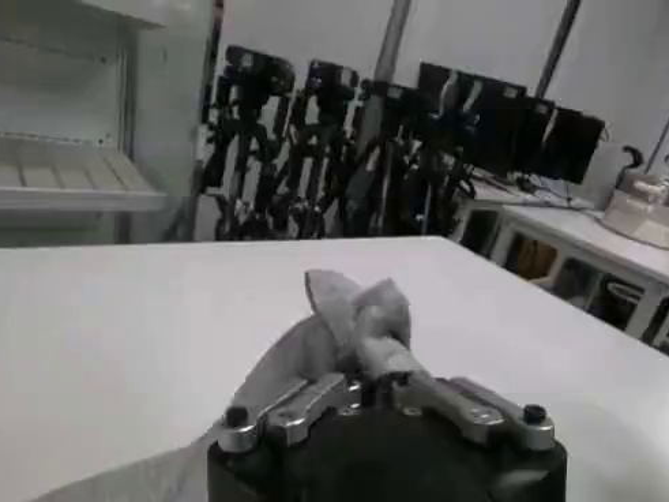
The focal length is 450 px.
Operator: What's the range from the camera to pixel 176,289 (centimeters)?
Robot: 49.8
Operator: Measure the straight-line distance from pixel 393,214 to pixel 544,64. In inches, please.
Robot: 68.9
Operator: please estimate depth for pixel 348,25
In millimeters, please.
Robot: 1744
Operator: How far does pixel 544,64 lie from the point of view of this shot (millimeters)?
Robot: 2591
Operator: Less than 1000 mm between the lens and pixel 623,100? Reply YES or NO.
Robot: NO
